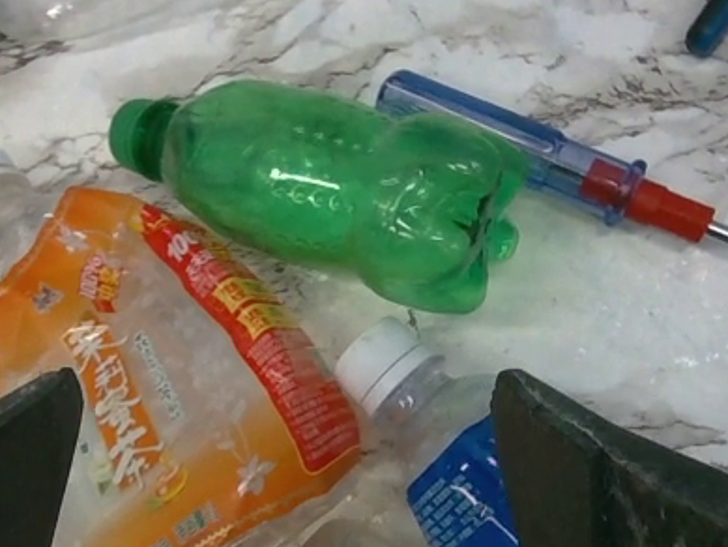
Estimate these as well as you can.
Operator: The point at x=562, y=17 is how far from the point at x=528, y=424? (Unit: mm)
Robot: Approximately 194 mm
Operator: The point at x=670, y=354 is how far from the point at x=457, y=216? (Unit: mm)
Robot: Approximately 96 mm
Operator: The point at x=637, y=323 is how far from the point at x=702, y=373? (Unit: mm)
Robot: Approximately 26 mm
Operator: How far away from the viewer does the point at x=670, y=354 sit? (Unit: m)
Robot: Approximately 0.254 m
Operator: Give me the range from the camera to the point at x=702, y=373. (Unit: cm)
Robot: Approximately 25.1 cm
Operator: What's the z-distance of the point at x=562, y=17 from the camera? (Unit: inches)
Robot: Approximately 10.8 in
